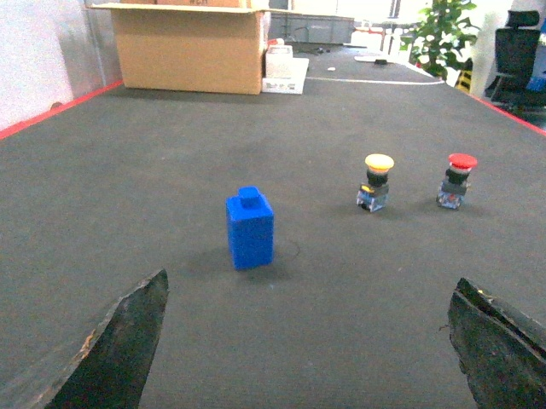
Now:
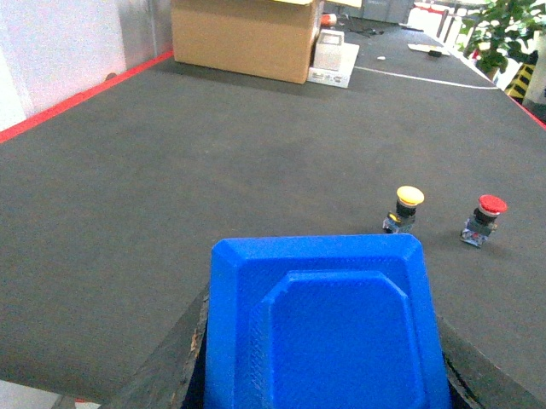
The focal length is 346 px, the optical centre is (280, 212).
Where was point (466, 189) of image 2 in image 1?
[433, 163]
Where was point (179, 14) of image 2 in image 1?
[124, 39]
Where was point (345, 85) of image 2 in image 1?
[300, 91]
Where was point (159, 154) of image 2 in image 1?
[111, 166]
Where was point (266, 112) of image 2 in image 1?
[223, 120]
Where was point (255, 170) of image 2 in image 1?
[216, 169]
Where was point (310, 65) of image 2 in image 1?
[263, 75]
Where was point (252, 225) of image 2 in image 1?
[218, 217]
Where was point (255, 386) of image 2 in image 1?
moved
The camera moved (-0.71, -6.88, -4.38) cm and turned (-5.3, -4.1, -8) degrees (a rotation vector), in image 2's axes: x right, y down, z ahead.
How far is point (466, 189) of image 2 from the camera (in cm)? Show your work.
Same point in image 1: (433, 163)
Lens distortion: small
Without the rotation = (433, 163) rotated by (5.3, 4.1, 8) degrees = (474, 152)
Disparity in y = 152 − 189 = -37 px
Pixels from centre = 152 − 212 = -60 px
Depth = (focal length × move down − pixels from centre × move ahead) / disparity = (346 × (-6.88) − (-60) × (-4.38)) / (-37) = (-2380.48 − 262.8) / (-37) = -2643.28 / (-37) = 71.4 cm
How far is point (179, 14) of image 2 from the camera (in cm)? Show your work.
Same point in image 1: (124, 39)
Lens distortion: small
Without the rotation = (124, 39) rotated by (5.3, 4.1, 8) degrees = (173, -17)
Disparity in y = -17 − 14 = -31 px
Pixels from centre = -17 − 212 = -229 px
Depth = (focal length × move down − pixels from centre × move ahead) / disparity = (346 × (-6.88) − (-229) × (-4.38)) / (-31) = (-2380.48 − 1003.02) / (-31) = -3383.5 / (-31) = 109.1 cm
